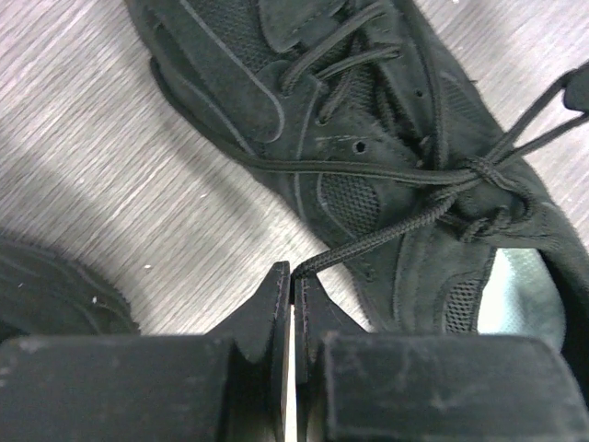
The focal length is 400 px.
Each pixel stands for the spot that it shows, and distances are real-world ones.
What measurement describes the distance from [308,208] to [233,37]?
0.062 meters

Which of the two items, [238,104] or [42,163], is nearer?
[238,104]

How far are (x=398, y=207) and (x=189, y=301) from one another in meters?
0.124

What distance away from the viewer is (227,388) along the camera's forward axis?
0.036m

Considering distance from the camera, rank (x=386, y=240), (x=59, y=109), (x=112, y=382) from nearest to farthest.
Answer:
1. (x=112, y=382)
2. (x=386, y=240)
3. (x=59, y=109)

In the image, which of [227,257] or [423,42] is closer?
[423,42]

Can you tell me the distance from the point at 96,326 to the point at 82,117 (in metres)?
0.092

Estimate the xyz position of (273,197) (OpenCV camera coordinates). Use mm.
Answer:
(-10, -12, 204)

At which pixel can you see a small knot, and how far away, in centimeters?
(481, 168), 12.3 centimeters

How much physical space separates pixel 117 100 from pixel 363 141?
0.118 metres

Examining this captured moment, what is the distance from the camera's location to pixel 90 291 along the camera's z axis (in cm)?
17.2

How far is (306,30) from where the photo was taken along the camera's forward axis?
12.6cm

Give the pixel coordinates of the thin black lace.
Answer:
[389,235]

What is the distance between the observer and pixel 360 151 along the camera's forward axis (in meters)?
0.129

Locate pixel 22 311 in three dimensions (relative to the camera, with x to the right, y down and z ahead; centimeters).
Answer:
(-9.7, 3.2, 14.1)

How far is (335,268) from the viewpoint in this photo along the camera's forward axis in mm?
219

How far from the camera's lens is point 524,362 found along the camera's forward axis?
3.2 centimetres

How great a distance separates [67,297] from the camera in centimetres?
16.2

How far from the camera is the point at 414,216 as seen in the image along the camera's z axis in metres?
0.126
